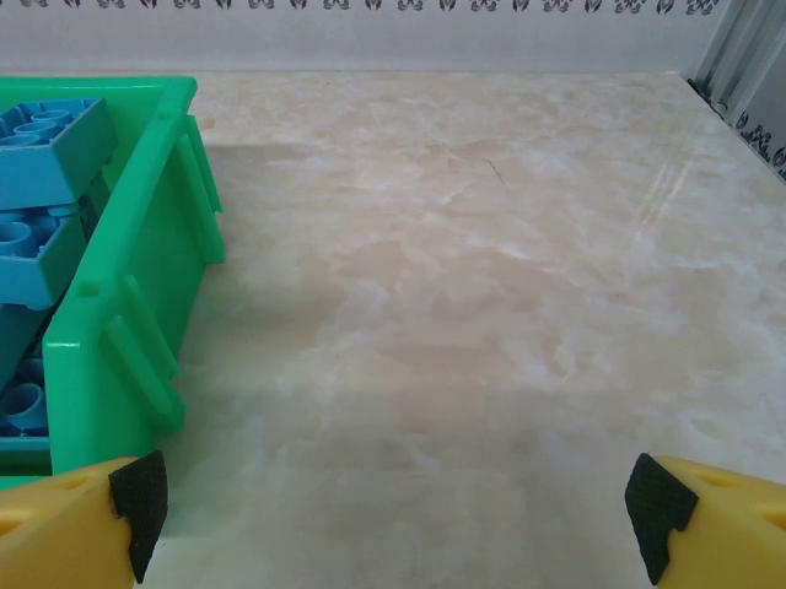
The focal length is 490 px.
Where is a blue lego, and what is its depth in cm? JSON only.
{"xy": [42, 246], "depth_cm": 15.6}
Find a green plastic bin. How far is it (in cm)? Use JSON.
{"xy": [113, 336], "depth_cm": 12.7}
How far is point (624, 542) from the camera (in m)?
0.158
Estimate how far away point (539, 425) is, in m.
0.186
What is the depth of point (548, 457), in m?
0.178
